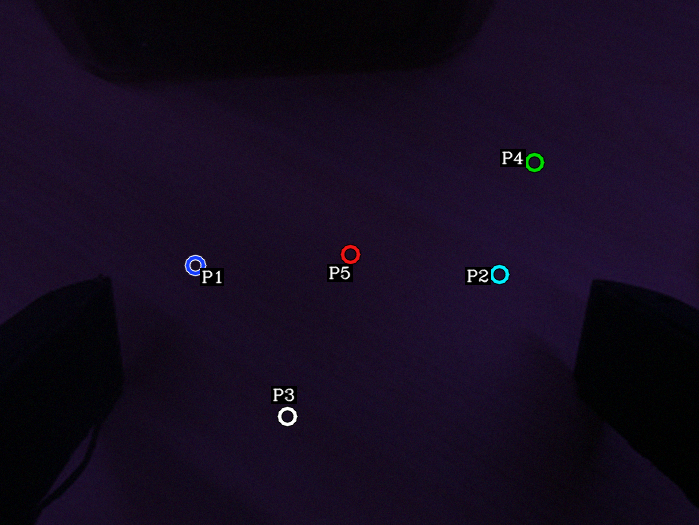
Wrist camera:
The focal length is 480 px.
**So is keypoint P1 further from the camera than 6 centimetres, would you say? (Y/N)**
Y.

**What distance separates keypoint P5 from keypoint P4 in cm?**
About 5.6 centimetres.

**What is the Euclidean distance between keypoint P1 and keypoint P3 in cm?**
About 4.0 centimetres.

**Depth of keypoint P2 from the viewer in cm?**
About 11.2 centimetres.

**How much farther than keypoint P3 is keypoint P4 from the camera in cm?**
About 3.4 centimetres.

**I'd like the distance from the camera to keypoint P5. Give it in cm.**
About 11.1 centimetres.

